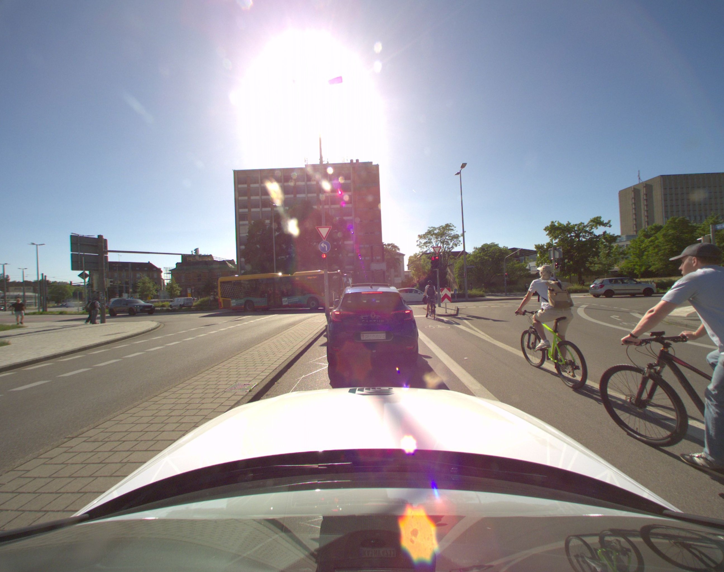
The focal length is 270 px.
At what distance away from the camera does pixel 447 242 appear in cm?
6566

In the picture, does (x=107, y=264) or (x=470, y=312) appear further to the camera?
(x=107, y=264)

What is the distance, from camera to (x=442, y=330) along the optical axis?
359 inches

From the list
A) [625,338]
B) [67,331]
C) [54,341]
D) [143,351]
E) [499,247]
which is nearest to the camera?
[625,338]

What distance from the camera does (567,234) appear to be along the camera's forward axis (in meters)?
46.8

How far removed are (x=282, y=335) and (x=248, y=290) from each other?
17000 millimetres

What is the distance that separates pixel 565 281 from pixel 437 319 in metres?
7.64

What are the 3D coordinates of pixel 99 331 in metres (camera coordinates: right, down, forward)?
(-13.59, 2.35, 13.77)

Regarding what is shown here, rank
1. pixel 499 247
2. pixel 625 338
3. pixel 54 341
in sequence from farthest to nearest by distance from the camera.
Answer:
pixel 499 247, pixel 54 341, pixel 625 338

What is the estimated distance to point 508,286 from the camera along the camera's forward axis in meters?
45.7

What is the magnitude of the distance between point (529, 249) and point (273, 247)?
208 ft

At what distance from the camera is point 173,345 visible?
8.25 meters

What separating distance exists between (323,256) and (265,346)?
1927 inches

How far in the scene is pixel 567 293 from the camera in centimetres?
412

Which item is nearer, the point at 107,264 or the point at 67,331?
the point at 67,331

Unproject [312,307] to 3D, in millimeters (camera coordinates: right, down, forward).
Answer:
(-4329, 1834, 21450)

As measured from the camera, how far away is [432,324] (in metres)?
10.4

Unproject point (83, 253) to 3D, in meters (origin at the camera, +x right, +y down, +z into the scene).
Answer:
(-19.58, -2.10, 18.71)

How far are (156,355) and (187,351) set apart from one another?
70 centimetres

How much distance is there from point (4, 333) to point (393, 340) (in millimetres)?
23721

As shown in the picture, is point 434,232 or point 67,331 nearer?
point 67,331

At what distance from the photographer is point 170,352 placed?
713 cm

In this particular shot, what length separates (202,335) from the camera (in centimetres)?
1012
